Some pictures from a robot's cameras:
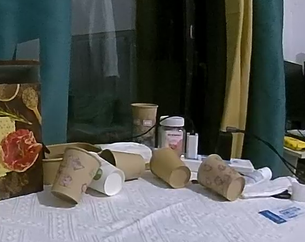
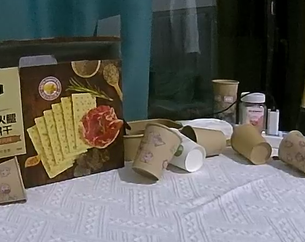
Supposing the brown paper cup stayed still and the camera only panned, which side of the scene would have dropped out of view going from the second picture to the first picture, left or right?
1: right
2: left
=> 2
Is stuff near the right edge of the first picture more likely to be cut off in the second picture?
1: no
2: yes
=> 2
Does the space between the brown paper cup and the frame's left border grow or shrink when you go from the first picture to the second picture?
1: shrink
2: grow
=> 2
